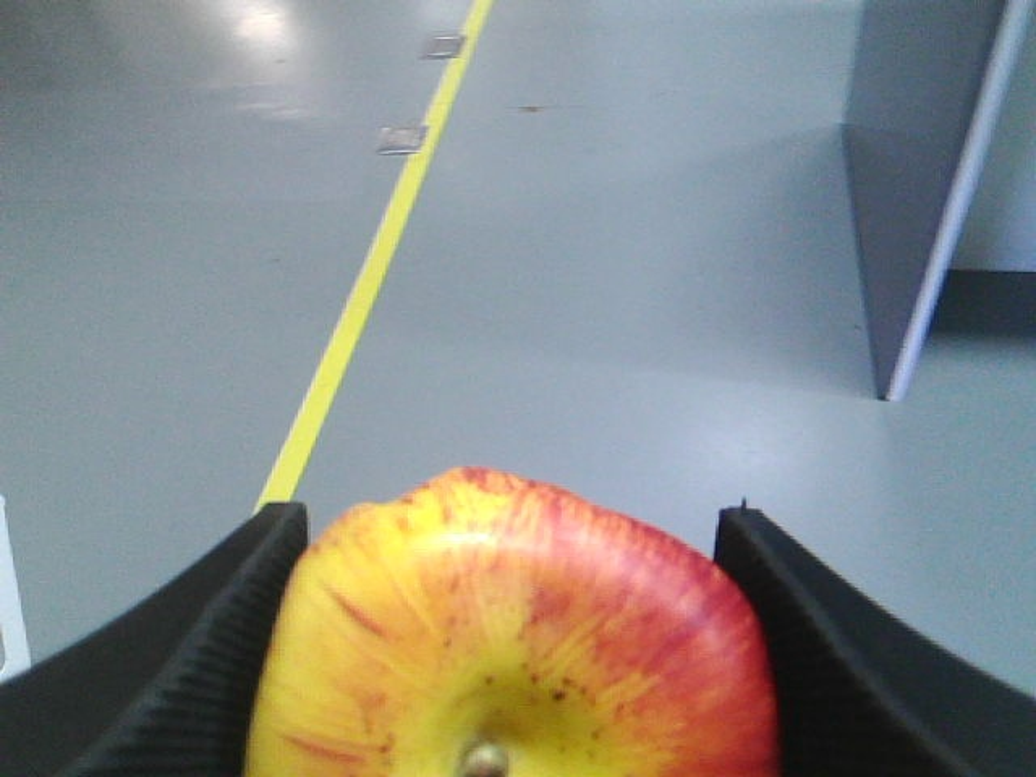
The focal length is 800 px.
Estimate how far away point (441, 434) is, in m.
1.41
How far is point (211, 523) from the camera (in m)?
1.36
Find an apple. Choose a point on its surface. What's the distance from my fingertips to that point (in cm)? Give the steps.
Where the fingertips would meet: at (518, 560), depth ≈ 12.0 cm
Apple: at (488, 624), depth ≈ 9.9 cm
Ahead = object depth - fingertip depth = 9.9 - 12.0 = -2.1 cm
Right of the fingertips ≈ -0.4 cm
Down from the fingertips ≈ 0.3 cm
Total distance = √(ahead² + right² + down²) = √((-2.1)² + (-0.4)² + 0.3²) = 2.2 cm
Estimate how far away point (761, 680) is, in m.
0.08
